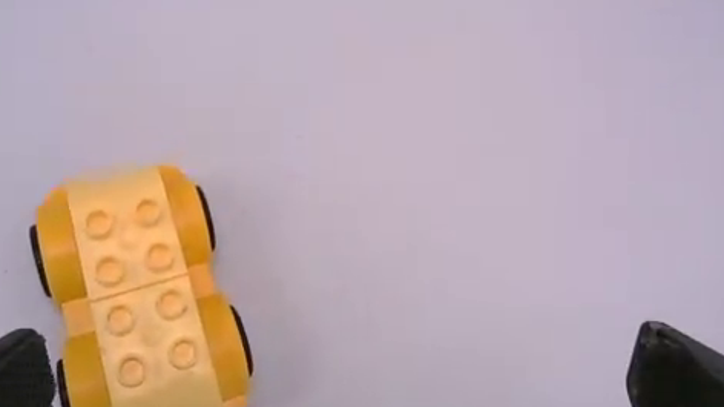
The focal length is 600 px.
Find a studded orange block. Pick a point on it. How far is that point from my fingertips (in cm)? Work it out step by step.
Where the fingertips would meet: at (339, 360), depth ≈ 9.5 cm
Studded orange block: at (154, 369), depth ≈ 18.4 cm
Forward = object depth - fingertip depth = 18.4 - 9.5 = 8.9 cm
Right of the fingertips ≈ -5.6 cm
Down from the fingertips ≈ 3.6 cm
Total distance = √(forward² + right² + down²) = √(8.9² + (-5.6)² + 3.6²) = 11.1 cm
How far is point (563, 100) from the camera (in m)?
0.325
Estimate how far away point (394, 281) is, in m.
0.257
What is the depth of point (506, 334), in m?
0.260
